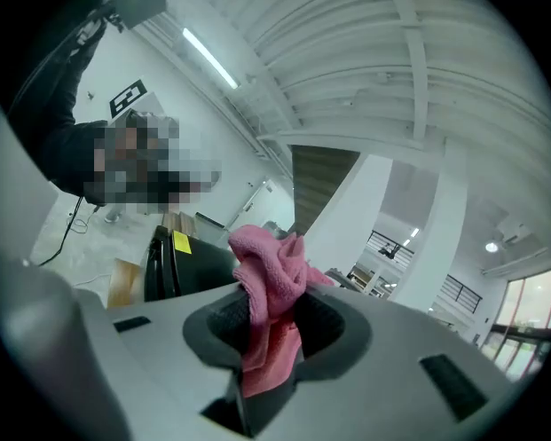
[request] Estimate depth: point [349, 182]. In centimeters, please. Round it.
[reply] 128 centimeters
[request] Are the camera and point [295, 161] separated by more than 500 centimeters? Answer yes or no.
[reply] No
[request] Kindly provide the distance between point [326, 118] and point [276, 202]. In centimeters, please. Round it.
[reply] 325 centimeters
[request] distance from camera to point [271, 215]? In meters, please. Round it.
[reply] 4.70 meters
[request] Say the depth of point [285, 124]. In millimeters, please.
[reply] 2089 millimeters
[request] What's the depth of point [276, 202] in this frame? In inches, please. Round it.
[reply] 180 inches
